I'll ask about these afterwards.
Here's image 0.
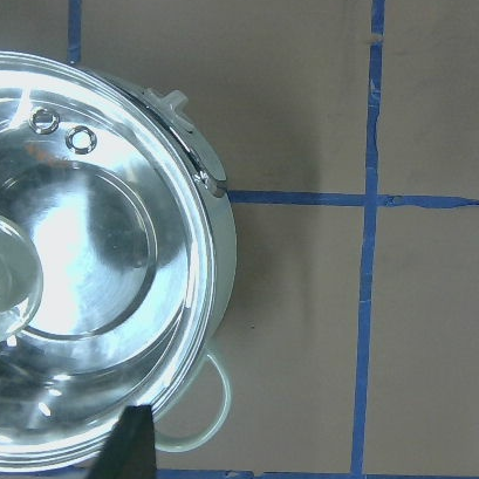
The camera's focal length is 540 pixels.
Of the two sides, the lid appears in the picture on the left.
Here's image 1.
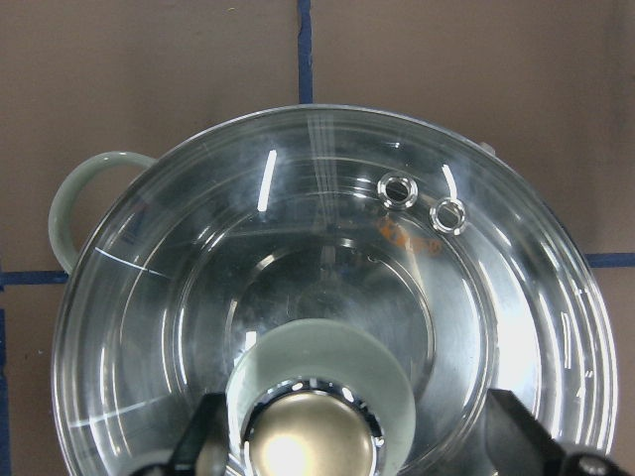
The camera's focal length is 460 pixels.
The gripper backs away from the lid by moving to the left.
